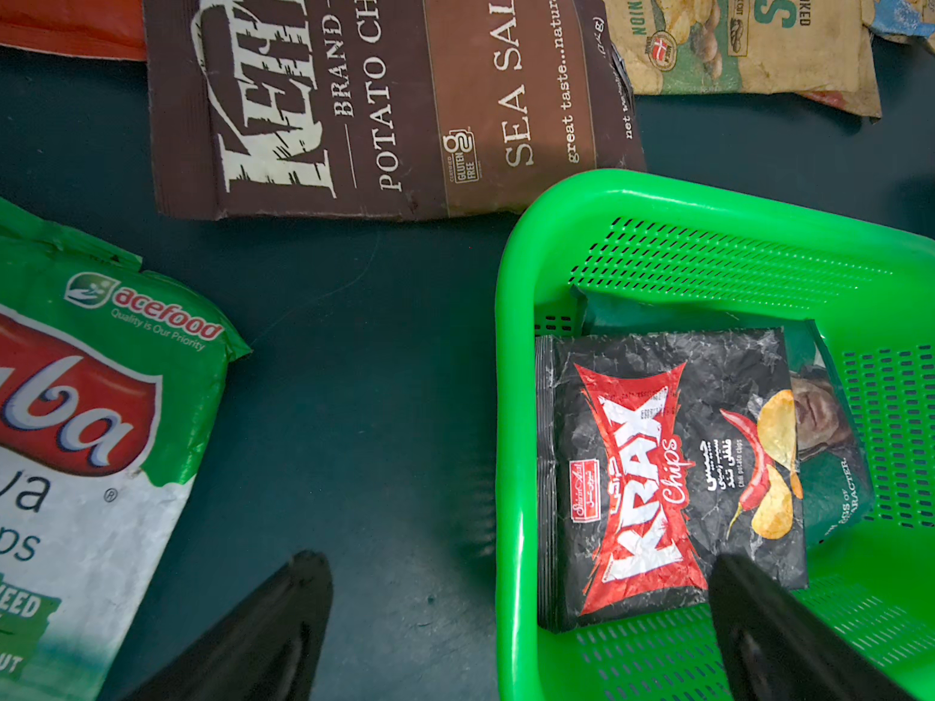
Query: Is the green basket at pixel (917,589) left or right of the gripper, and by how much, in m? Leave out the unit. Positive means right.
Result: 0.286
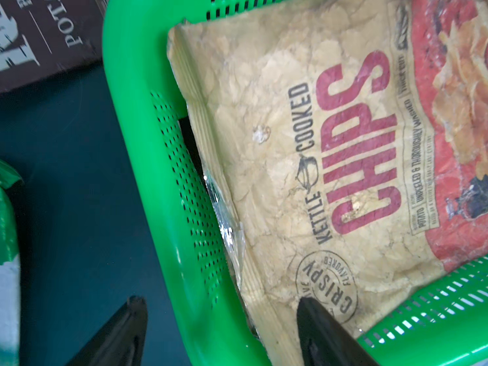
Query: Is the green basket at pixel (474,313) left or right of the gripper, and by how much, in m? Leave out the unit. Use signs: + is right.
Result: 0.153
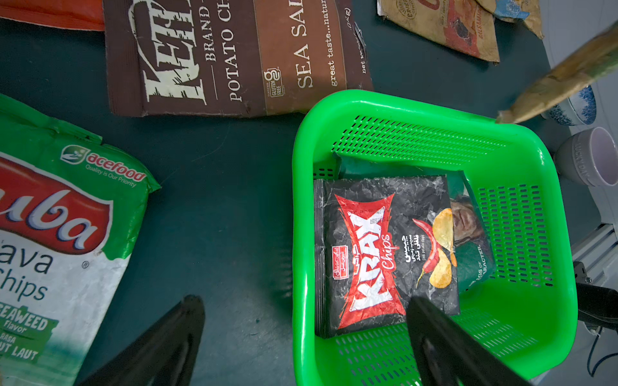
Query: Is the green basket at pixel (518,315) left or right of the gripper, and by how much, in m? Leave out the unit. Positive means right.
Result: 0.285
